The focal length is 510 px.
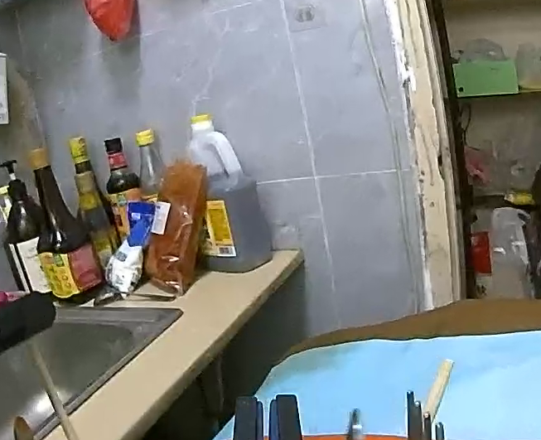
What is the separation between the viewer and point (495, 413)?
34.9 cm

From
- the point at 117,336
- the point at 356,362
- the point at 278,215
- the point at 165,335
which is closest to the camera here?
the point at 356,362

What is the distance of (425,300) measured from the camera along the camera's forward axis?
0.810 metres

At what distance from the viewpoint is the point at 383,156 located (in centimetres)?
76.6

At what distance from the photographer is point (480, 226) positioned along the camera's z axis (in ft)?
5.446

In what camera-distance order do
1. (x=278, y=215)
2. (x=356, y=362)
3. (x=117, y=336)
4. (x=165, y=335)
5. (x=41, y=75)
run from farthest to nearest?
(x=41, y=75)
(x=278, y=215)
(x=117, y=336)
(x=165, y=335)
(x=356, y=362)

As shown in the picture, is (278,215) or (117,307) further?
(278,215)

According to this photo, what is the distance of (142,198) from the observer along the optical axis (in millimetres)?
899

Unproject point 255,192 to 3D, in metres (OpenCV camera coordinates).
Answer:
(-0.023, -0.044, 0.812)

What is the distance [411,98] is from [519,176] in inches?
48.80

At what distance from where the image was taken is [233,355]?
38.39 inches

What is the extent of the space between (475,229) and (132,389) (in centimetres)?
143.1

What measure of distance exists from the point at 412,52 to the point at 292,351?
0.469 m

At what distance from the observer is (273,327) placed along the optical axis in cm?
92.4

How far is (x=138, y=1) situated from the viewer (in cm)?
83.3

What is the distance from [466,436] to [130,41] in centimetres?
82.1

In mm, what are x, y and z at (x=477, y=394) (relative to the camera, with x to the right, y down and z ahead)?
(171, 139, 375)

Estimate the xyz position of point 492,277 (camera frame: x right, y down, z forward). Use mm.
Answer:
(745, 176, 1589)

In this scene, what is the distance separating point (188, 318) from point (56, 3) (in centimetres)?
69.6

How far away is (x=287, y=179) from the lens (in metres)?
0.833

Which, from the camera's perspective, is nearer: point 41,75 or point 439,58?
point 439,58

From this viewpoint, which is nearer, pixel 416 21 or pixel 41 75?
pixel 416 21

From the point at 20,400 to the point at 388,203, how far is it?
68.5cm
